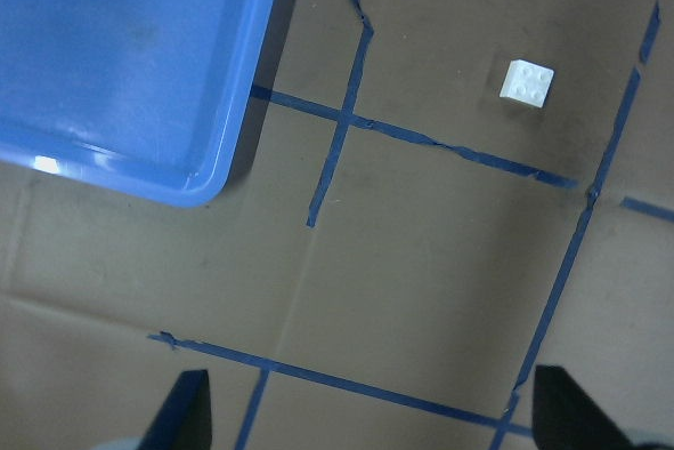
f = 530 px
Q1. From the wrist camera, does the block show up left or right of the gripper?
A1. right

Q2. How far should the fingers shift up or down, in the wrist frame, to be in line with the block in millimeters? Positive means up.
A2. +116

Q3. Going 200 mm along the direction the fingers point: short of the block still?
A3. yes

